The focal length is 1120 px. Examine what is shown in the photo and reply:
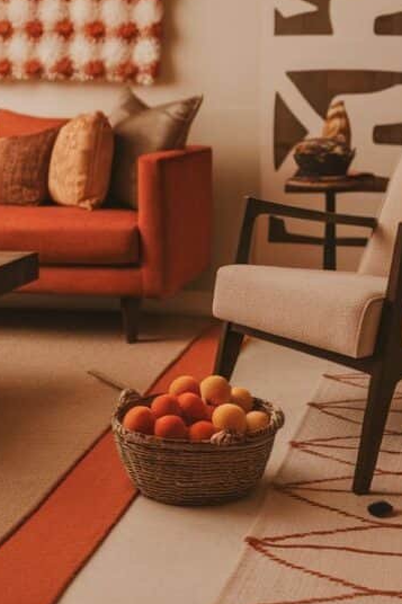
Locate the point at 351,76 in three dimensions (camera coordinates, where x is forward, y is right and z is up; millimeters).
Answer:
(4628, 632, 945)

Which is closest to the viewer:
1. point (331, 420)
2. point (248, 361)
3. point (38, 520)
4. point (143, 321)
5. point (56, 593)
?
point (56, 593)

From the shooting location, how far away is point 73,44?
4.90 m

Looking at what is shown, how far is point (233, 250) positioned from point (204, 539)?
262 cm

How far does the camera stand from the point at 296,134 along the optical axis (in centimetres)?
473

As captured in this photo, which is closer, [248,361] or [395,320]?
[395,320]

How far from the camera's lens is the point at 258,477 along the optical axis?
8.55 feet

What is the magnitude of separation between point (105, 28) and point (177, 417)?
278cm

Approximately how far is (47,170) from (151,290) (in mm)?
735

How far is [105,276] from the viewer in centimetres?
410

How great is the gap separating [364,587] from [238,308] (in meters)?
1.05

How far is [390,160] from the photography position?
465 cm

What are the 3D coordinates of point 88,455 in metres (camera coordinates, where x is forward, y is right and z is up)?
(2.90, -0.29, -0.39)

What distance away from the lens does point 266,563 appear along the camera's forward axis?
224cm

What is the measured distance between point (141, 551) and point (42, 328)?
220cm

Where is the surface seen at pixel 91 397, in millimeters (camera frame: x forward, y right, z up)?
(3410, -328, -285)

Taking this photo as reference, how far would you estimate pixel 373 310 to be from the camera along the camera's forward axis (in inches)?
105

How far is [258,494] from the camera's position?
2.62 metres

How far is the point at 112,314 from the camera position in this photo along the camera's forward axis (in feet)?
15.3

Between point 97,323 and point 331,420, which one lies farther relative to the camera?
point 97,323

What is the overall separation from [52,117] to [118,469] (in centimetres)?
246

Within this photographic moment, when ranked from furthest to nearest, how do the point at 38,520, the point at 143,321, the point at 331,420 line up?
the point at 143,321, the point at 331,420, the point at 38,520

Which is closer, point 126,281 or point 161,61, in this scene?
point 126,281
